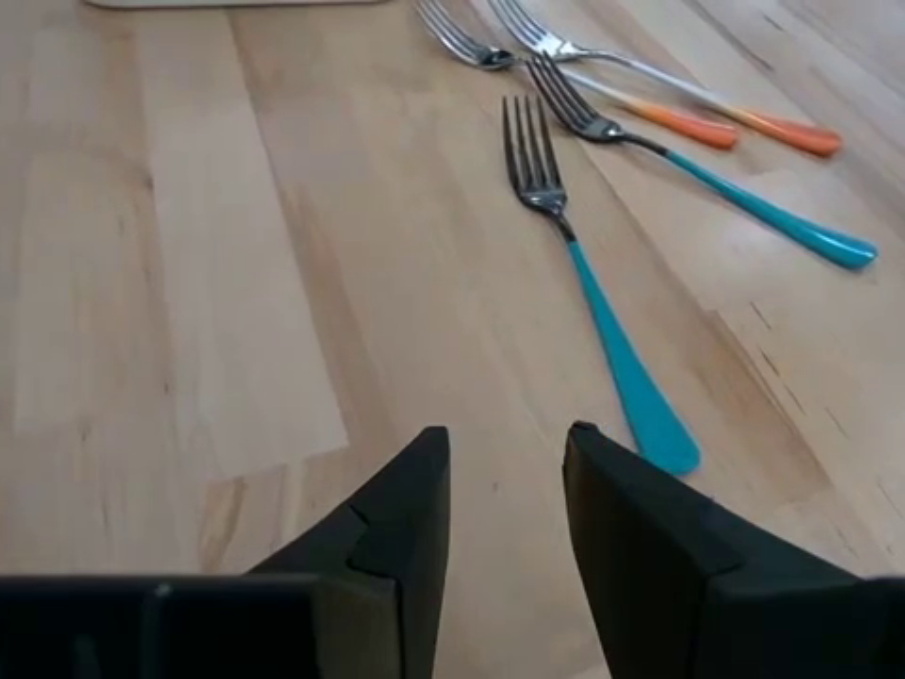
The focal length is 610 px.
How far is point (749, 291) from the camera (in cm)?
23.8
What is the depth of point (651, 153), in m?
0.286
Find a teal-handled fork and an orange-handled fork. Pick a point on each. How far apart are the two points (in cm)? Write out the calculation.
Teal-handled fork: pixel (847, 251), depth ≈ 25.0 cm
Orange-handled fork: pixel (474, 53), depth ≈ 32.1 cm
Offset across the image ≈ 19.0 cm
Depth offset = 32.1 - 25.0 = 7.1 cm
Straight-line distance = sqrt(offset across the image^2 + depth offset^2) = sqrt(19.0^2 + 7.1^2) = 20.3 cm
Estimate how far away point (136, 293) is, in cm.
21.1
